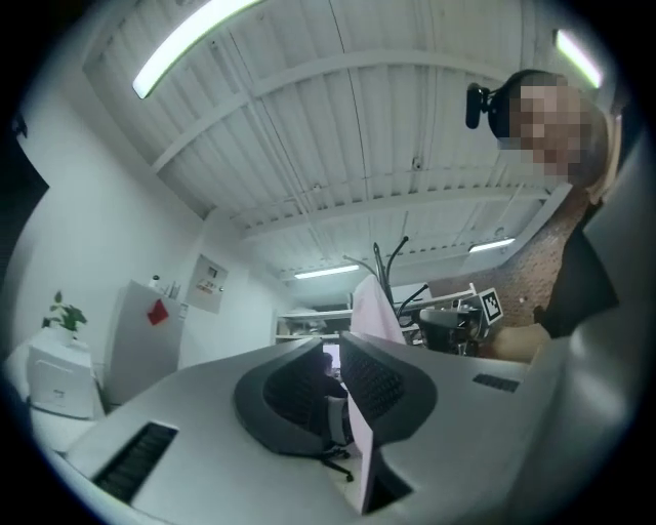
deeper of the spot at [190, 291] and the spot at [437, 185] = spot at [437, 185]
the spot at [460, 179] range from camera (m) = 1.51
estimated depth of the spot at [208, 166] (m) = 1.28
